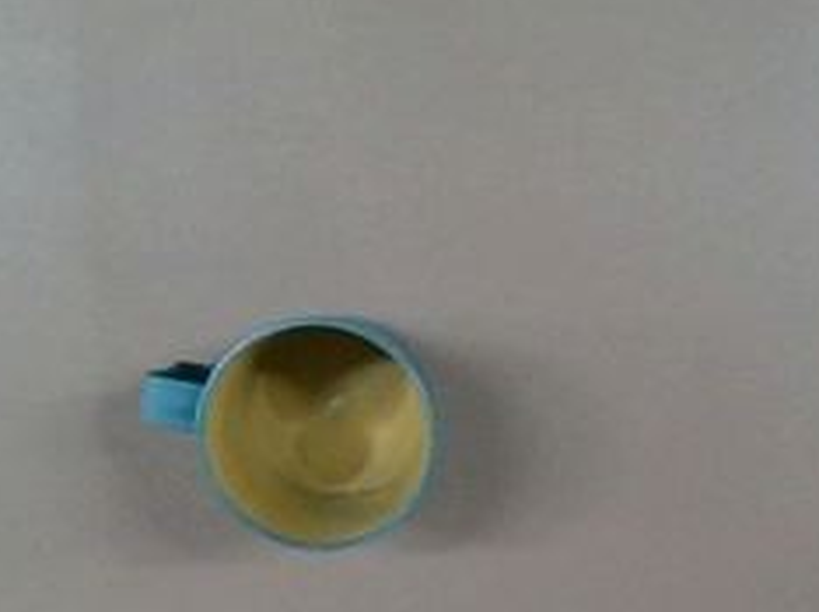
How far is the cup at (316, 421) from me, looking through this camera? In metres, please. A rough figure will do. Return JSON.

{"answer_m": 0.56}

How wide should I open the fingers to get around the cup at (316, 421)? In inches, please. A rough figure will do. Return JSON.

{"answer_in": 4}

